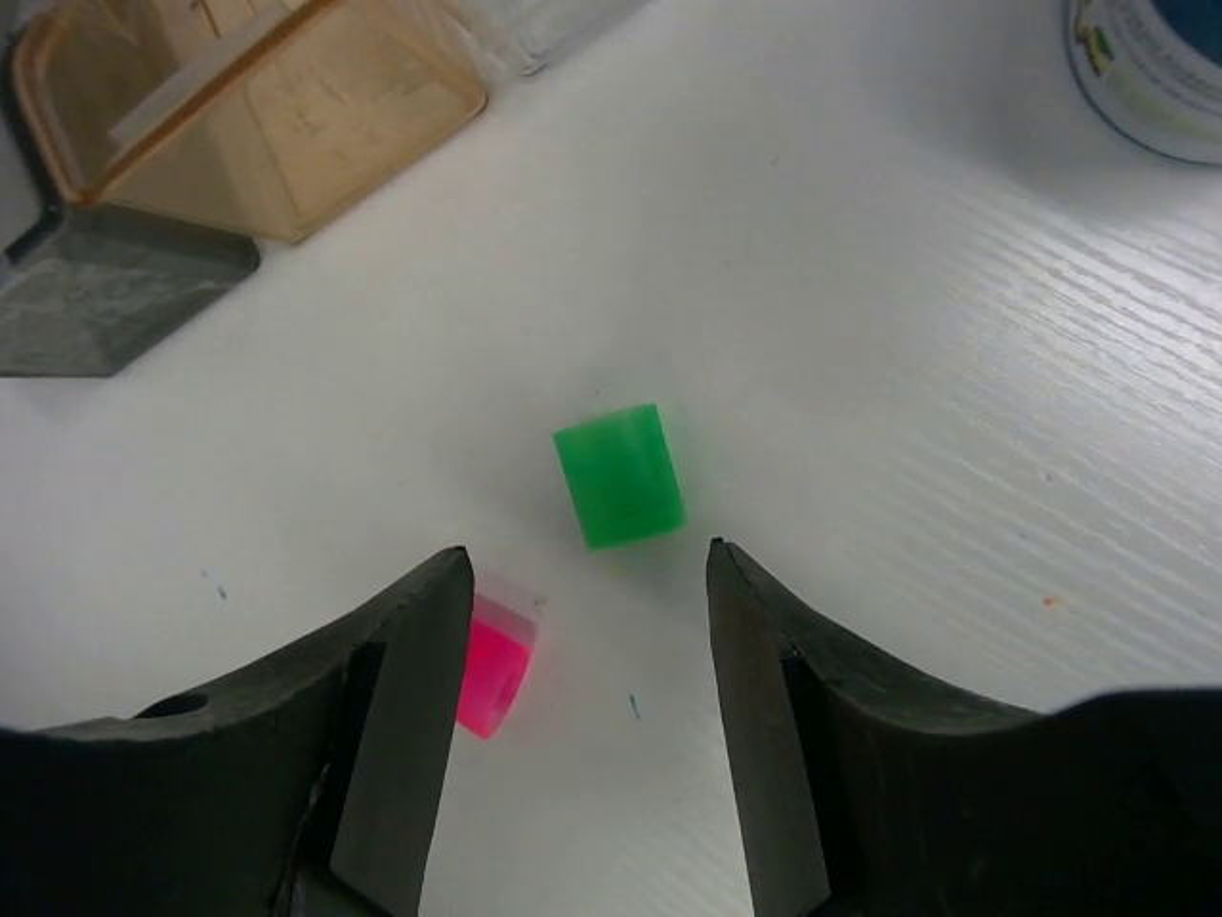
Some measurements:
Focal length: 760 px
What depth does the camera see the small green cube at? No need to be exact.
The camera is 18 centimeters from the small green cube.

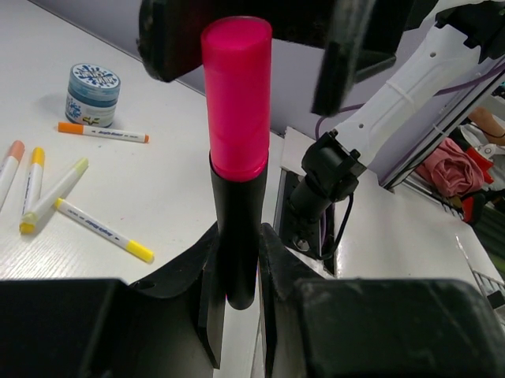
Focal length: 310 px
What depth does the camera see the pink-capped marker at (9,165) at? No need to be exact.
The camera is 34 centimeters from the pink-capped marker at (9,165).

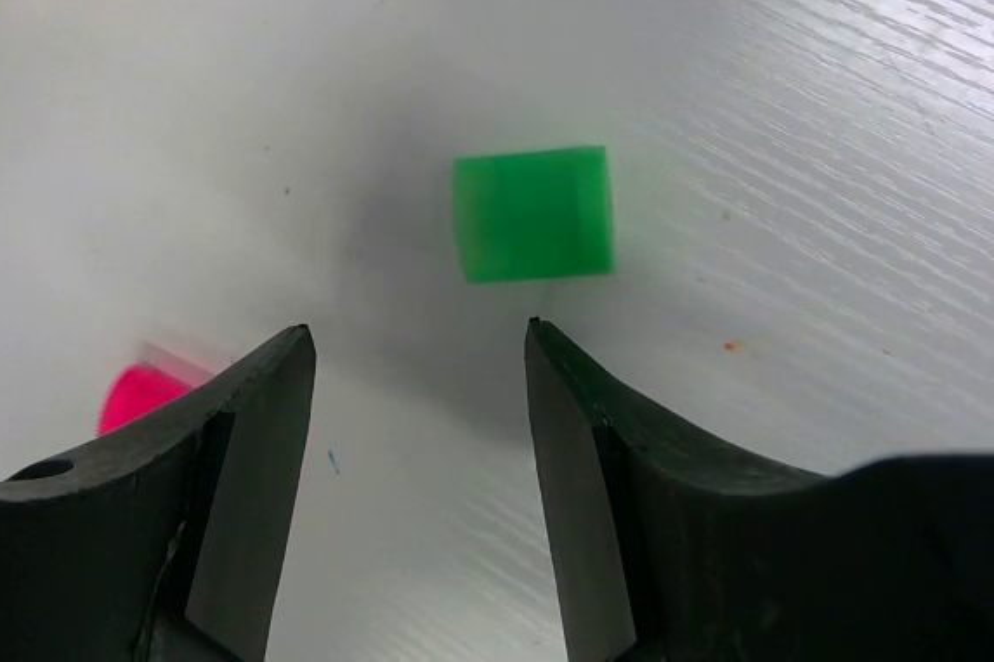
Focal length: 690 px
What depth does the camera see the small green cube at? No need to be exact.
The camera is 15 centimeters from the small green cube.

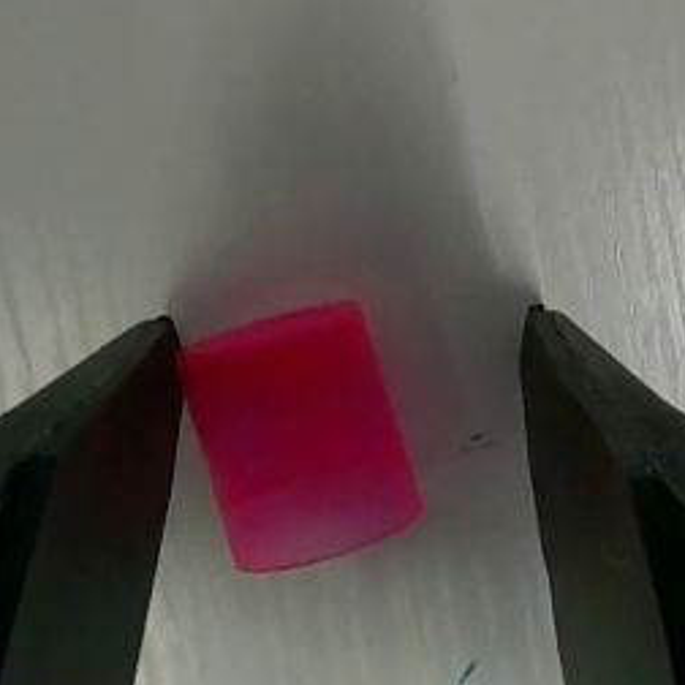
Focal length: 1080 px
What depth does the camera see the pink cap at? No need to be exact.
The camera is 14 centimeters from the pink cap.

